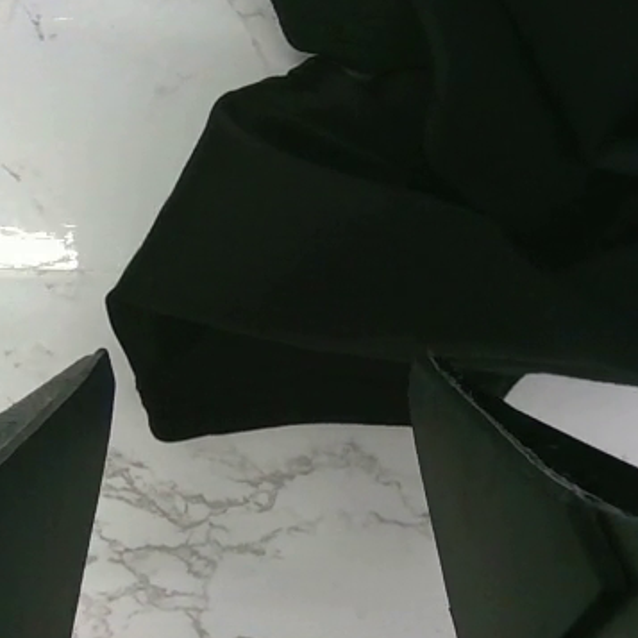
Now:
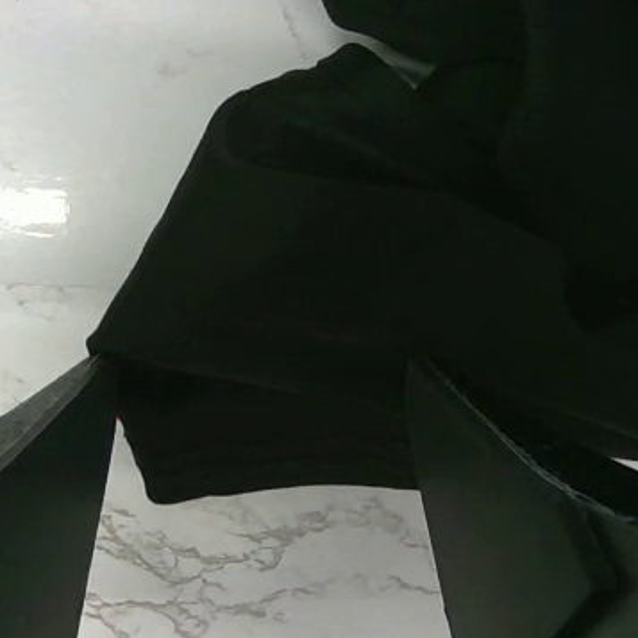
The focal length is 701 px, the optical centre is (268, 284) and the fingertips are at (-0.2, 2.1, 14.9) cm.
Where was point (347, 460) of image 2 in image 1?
[324, 400]
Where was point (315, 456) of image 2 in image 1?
[297, 399]
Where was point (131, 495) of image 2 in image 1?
[144, 447]
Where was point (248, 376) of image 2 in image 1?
[238, 327]
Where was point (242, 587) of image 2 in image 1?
[243, 528]
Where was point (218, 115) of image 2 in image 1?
[217, 107]
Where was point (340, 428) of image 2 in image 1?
[316, 371]
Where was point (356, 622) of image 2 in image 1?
[344, 556]
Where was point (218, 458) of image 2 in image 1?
[218, 405]
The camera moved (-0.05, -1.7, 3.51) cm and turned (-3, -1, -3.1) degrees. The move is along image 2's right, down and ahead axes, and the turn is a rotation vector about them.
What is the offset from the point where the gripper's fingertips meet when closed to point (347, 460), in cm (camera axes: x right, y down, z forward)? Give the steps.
Same point in image 1: (324, 400)
Lens distortion: small
Without the rotation = (324, 400) rotated by (3, 1, 3.1) degrees = (331, 366)
Shift in y = 366 - 460 = -94 px
Pixels from centre = 366 - 284 = 82 px
Depth = (focal length * move down - pixels from centre * move ahead) / shift = (701 * (-1.7) - 82 * 3.51) / (-94) = (-1191.7 - 287.82) / (-94) = -1479.52 / (-94) = 15.7 cm
Right of the camera = (x - centre x) * depth / focal length = (347 - 268) * 15.7 / 701 = 1.8 cm
Down from the camera = (y - centre y) * depth / focal length = (460 - 284) * 15.7 / 701 = 3.9 cm
From the fingertips = (right, down, depth) - fingertips = (1.8, 3.9, 15.7) - (-0.2, 2.1, 14.9) = (2.0, 1.8, 0.8) cm
Between the fingers? no
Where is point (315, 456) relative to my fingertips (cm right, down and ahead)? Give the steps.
Same point in image 1: (297, 399)
Lens distortion: small
Without the rotation = (297, 399) rotated by (3, 1, 3.1) degrees = (304, 363)
Shift in y = 363 - 456 = -93 px
Pixels from centre = 363 - 284 = 79 px
Depth = (focal length * move down - pixels from centre * move ahead) / shift = (701 * (-1.7) - 79 * 3.51) / (-93) = (-1191.7 - 277.29) / (-93) = -1468.99 / (-93) = 15.8 cm
Right of the camera = (x - centre x) * depth / focal length = (315 - 268) * 15.8 / 701 = 1.1 cm
Down from the camera = (y - centre y) * depth / focal length = (456 - 284) * 15.8 / 701 = 3.9 cm
From the fingertips = (right, down, depth) - fingertips = (1.1, 3.9, 15.8) - (-0.2, 2.1, 14.9) = (1.3, 1.8, 0.9) cm
Between the fingers? no
